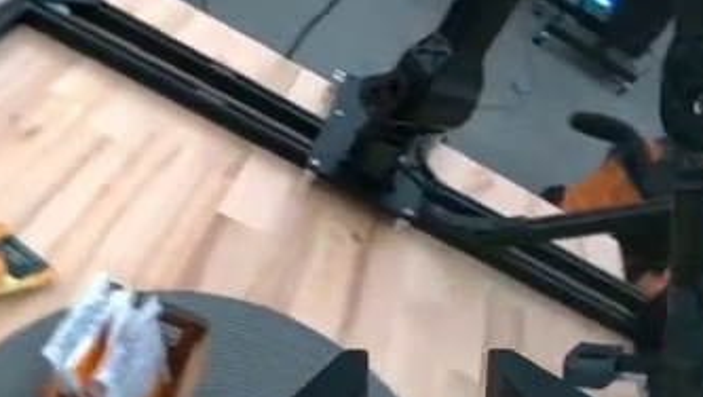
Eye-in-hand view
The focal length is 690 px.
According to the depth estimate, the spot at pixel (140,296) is 42 centimetres from the camera.
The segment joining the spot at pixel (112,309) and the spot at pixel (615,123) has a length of 223 centimetres.
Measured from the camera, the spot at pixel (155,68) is 69 centimetres away.
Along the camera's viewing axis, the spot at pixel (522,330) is 68 centimetres out.
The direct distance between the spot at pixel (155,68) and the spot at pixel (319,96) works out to 20 centimetres.
